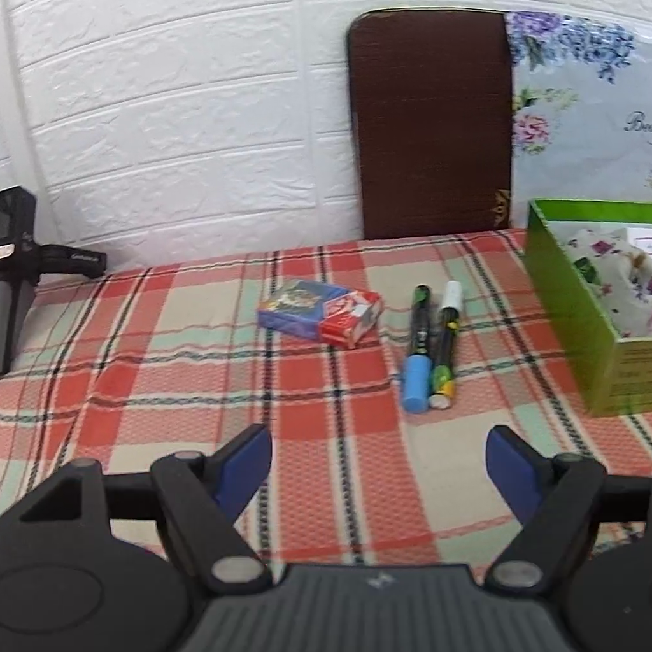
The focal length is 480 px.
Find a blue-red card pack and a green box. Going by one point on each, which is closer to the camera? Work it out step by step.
Blue-red card pack: pixel (312, 310), depth ≈ 37.8 cm
Green box: pixel (620, 373), depth ≈ 26.3 cm
Compare the depths: 26.3 < 37.8
Answer: green box
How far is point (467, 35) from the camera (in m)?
0.41
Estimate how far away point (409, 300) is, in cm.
41.1
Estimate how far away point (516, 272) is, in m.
0.44
